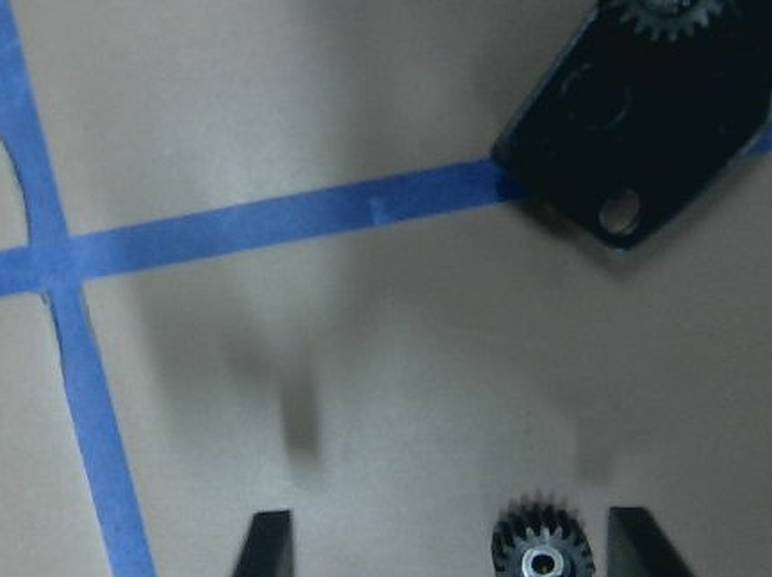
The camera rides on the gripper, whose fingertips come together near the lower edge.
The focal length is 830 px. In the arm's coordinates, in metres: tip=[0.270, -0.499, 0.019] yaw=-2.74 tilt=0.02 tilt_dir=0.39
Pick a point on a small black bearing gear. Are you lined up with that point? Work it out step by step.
Small black bearing gear: at (544, 558)
Going straight down, the gripper lands at: (443, 499)
Gap right in the picture ~ 0.022 m
Gap up in the picture ~ -0.012 m
Picture right, in the arm's axes = (cos(yaw), sin(yaw)) = (cos(-2.74), sin(-2.74)) = (-0.920, -0.391)
Picture up, in the arm's axes = (-sin(yaw), cos(yaw)) = (0.391, -0.920)
Move = gap right * picture right + gap up * picture up = 0.022 * (-0.920, -0.391) + (-0.012) * (0.391, -0.920) = (-0.025, 0.002) m
Target = tip + move = (0.270, -0.499) + (-0.025, 0.002) = (0.245, -0.497) m
Distance to move = sqrt((-0.025)**2 + 0.002**2) = 0.025 m
Lined up (within 0.02 m)? 0.025 >= 0.02, so no
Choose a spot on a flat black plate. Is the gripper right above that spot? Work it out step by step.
Flat black plate: at (760, 24)
Going straight down, the gripper lands at: (443, 499)
Gap right in the picture ~ 0.061 m
Gap up in the picture ~ 0.099 m
Picture right, in the arm's axes = (cos(yaw), sin(yaw)) = (cos(-2.74), sin(-2.74)) = (-0.920, -0.391)
Picture up, in the arm's axes = (-sin(yaw), cos(yaw)) = (0.391, -0.920)
Move = gap right * picture right + gap up * picture up = 0.061 * (-0.920, -0.391) + 0.099 * (0.391, -0.920) = (-0.017, -0.115) m
Target = tip + move = (0.270, -0.499) + (-0.017, -0.115) = (0.253, -0.614) m
Distance to move = sqrt((-0.017)**2 + (-0.115)**2) = 0.116 m
Lined up (within 0.02 m)? 0.116 >= 0.02, so no
